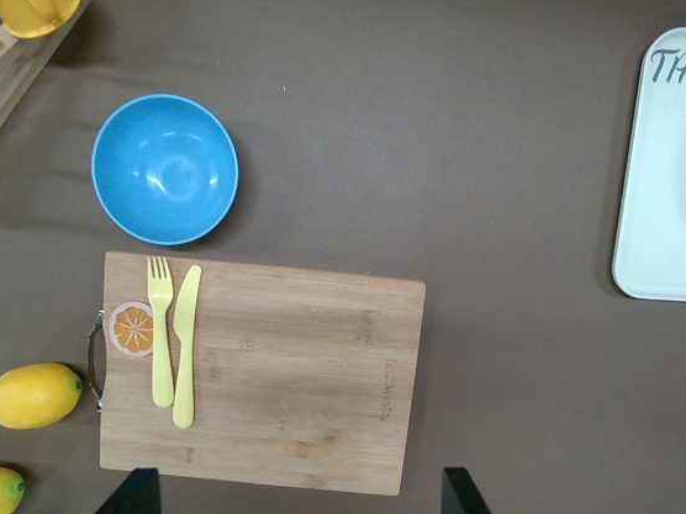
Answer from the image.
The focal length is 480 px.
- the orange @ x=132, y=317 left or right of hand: Left.
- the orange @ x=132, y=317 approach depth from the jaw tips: 324 millimeters.
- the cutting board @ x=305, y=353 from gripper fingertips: 334 millimeters.
